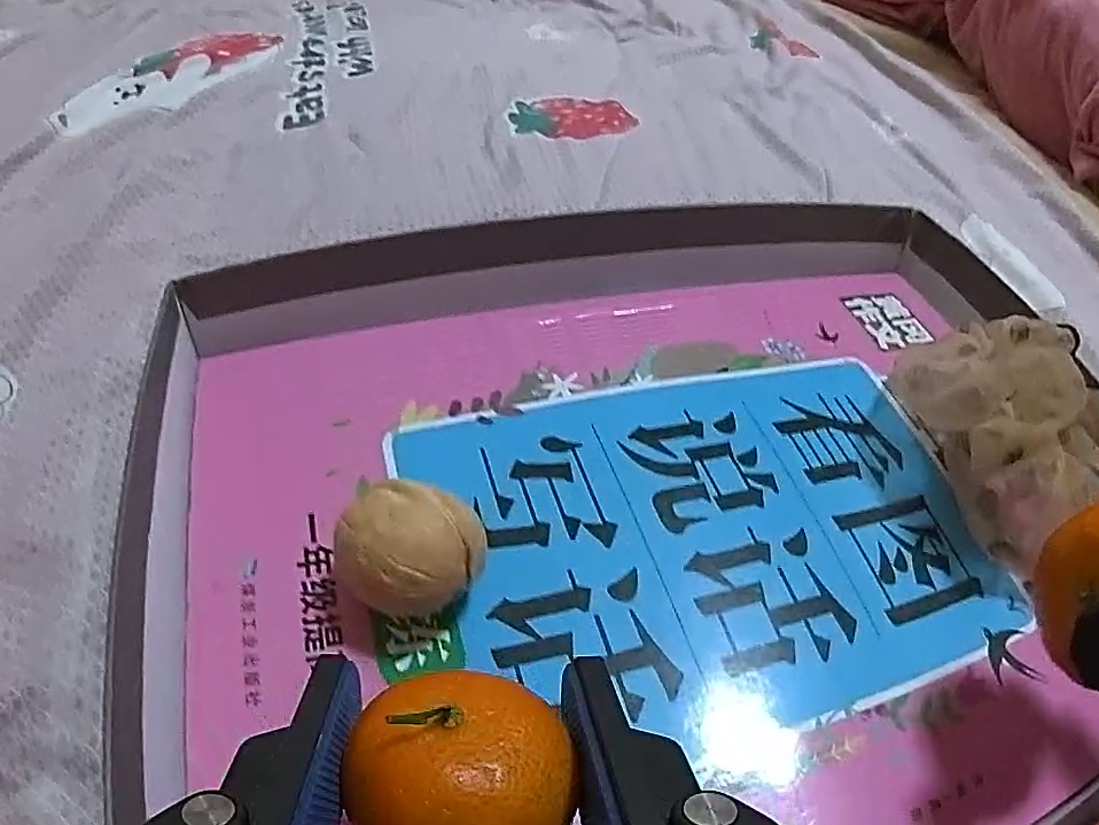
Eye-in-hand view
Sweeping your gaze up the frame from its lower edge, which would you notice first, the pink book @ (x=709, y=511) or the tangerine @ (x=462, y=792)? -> the tangerine
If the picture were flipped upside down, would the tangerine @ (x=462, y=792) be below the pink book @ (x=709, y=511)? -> no
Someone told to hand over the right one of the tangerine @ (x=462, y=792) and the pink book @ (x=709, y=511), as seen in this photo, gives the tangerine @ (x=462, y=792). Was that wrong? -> yes
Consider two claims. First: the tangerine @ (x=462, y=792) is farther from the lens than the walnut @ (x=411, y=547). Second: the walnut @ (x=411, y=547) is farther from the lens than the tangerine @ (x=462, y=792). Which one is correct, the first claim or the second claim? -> the second claim
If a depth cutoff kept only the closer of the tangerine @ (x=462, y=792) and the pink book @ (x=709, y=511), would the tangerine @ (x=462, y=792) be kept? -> yes
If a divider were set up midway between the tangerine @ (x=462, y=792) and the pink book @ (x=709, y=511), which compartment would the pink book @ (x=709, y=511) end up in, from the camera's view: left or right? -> right
